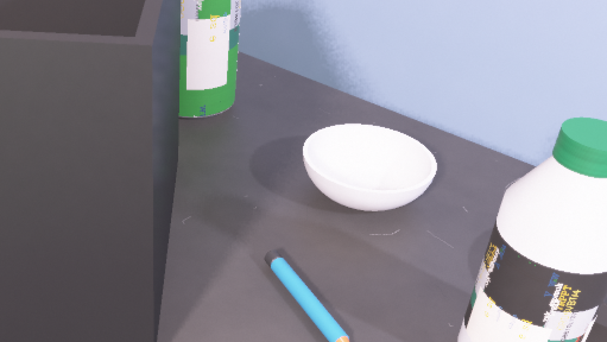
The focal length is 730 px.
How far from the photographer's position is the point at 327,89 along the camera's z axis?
0.648 m

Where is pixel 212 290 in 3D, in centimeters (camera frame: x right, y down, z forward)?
(-5.2, 6.8, 40.9)

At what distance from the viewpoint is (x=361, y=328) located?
39.8cm

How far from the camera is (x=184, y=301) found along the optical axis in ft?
1.309

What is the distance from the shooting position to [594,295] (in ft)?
1.122

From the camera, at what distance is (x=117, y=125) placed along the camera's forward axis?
28.3 cm

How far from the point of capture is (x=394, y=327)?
1.320ft

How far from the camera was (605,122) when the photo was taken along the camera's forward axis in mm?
337

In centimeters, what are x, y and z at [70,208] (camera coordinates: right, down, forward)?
(-9.8, 1.6, 30.1)

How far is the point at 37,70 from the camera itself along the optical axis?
0.268 m

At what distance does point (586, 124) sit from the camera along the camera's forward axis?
33.5cm

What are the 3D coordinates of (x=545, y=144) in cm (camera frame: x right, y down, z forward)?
(22.7, -2.4, 72.5)
